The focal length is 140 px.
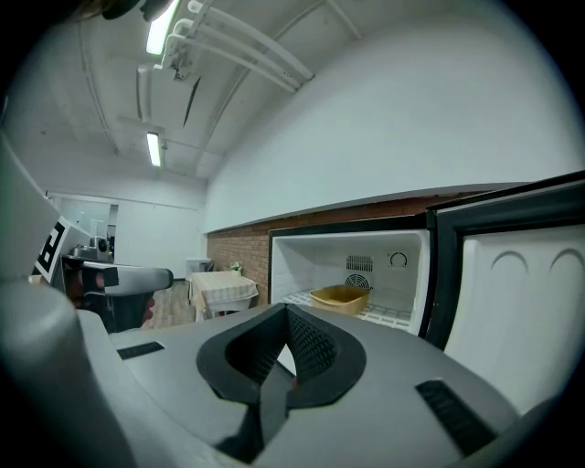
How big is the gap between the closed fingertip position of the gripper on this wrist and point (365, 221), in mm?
185

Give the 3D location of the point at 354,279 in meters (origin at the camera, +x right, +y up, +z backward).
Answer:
(0.209, -0.147, -0.418)

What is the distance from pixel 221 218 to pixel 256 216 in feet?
3.928

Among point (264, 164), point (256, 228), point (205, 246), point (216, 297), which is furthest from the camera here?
point (205, 246)

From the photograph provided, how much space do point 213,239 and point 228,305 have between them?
7.524ft

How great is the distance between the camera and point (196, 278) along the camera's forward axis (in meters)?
1.377

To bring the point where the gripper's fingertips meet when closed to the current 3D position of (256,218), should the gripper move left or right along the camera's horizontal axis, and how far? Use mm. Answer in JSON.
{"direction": "left", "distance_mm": 338}

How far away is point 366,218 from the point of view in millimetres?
726

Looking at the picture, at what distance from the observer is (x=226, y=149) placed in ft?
8.125

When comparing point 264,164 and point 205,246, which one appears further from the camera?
point 205,246

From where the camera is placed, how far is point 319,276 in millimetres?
530

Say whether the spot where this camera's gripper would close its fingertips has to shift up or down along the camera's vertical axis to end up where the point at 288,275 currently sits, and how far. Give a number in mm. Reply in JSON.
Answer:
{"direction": "down", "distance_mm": 85}

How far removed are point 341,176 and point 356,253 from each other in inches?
19.20

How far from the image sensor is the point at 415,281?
280 mm

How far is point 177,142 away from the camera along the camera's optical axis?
205.2 cm

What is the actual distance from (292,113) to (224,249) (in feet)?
7.472

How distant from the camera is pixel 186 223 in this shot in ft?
10.725

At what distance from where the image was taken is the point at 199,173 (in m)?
3.281

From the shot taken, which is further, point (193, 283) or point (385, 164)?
point (193, 283)

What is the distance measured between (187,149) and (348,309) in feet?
12.410

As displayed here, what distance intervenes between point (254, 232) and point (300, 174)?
36.49 inches

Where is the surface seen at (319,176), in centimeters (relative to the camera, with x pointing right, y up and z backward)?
(18.1, 36.7, -82.4)

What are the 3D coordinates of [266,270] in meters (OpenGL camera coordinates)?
(-0.246, -0.357, -1.351)

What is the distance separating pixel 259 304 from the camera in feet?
4.512

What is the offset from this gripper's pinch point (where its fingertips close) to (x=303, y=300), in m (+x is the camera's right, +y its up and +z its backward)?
(0.049, -0.159, -0.311)

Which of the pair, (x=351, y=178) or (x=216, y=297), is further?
(x=216, y=297)

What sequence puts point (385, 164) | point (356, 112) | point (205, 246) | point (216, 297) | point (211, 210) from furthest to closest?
point (205, 246)
point (211, 210)
point (216, 297)
point (356, 112)
point (385, 164)
